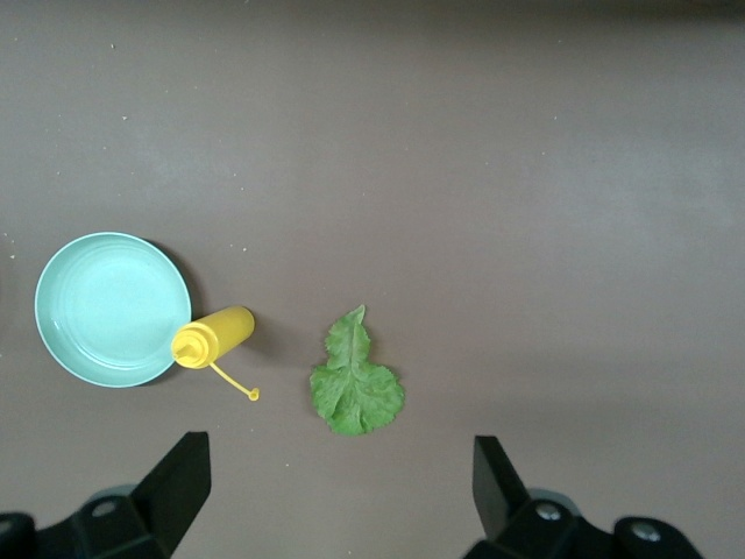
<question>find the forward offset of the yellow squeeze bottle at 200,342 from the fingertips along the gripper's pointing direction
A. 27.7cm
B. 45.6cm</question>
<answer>A</answer>
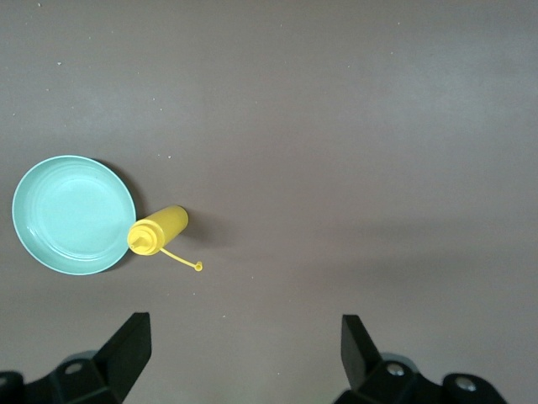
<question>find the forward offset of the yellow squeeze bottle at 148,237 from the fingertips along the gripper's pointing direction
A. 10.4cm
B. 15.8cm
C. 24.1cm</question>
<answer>C</answer>
